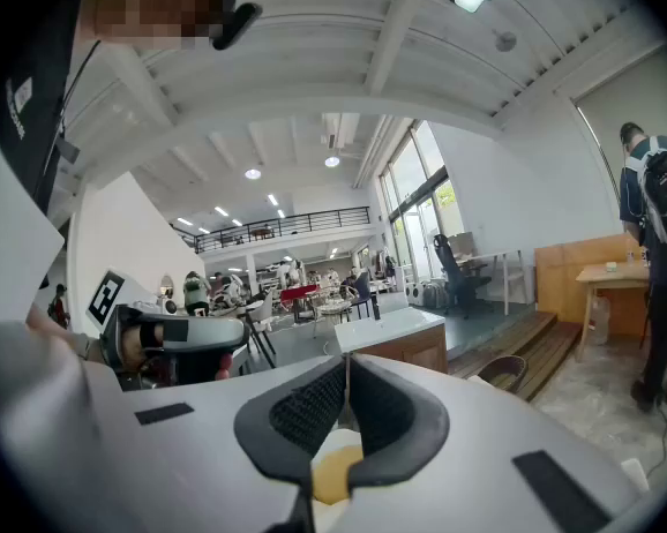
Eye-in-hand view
Distance, the spot at [395, 337] to the spot at [478, 227]? Report lengths in m.
2.95
please estimate depth for the spot at [395, 337]
Report lengths in m.
0.90
How far is it from the spot at [411, 238] over to the spot at [455, 365]? Report lengths in m.
4.73
The spot at [462, 351] is how far from the spot at [395, 122]? Report lengths in m.
5.68
What's the z-distance of the spot at [471, 134] from the camera? Report lengths in m.
2.16
which one closer to camera, the spot at [411, 238] or the spot at [462, 351]?
spot at [462, 351]
